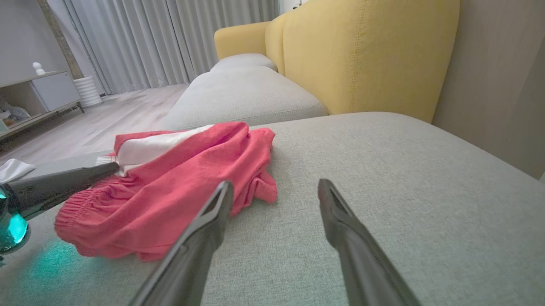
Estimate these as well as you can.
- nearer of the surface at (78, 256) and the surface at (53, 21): surface at (78, 256)
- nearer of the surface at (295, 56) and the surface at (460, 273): surface at (460, 273)
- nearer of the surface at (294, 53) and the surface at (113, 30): surface at (294, 53)
